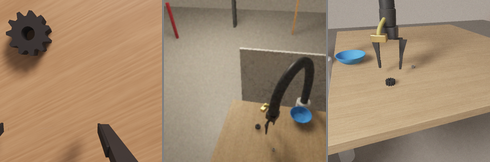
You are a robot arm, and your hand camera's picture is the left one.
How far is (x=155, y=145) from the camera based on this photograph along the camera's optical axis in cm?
15.8

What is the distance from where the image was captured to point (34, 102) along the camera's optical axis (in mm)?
145

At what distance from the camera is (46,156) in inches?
6.03

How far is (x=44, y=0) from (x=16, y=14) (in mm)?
27

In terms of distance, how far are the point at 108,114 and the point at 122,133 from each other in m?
0.022

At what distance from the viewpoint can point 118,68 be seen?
0.145 m

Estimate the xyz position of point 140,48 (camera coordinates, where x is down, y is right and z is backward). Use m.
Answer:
(-0.029, 0.052, -0.144)

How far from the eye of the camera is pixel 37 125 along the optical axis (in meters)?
0.148

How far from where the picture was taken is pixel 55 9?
13.4 cm

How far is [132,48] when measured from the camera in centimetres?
14.3

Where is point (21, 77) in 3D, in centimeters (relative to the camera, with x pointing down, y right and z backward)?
(-0.3, -5.4, -14.1)

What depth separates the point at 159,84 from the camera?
0.150 metres

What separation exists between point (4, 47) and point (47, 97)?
0.058 meters

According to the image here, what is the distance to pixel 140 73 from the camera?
5.79 inches

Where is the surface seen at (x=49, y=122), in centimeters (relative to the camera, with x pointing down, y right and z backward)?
(3.9, -3.0, -14.9)

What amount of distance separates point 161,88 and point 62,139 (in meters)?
0.102

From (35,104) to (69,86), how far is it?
0.117 ft
